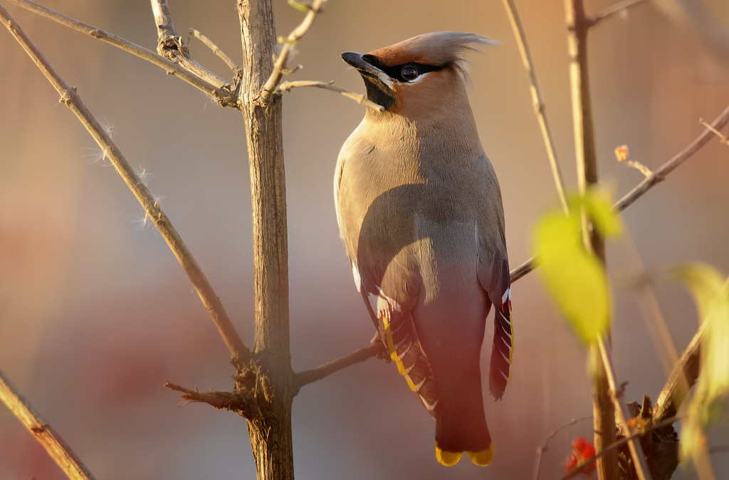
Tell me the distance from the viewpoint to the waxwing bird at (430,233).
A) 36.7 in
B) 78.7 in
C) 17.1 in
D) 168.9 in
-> C
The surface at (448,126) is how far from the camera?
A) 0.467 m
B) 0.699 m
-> A
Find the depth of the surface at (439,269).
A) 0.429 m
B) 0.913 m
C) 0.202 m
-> A
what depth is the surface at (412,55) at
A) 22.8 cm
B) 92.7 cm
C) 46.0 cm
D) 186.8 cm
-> C
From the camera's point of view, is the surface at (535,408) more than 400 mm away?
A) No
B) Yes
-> B
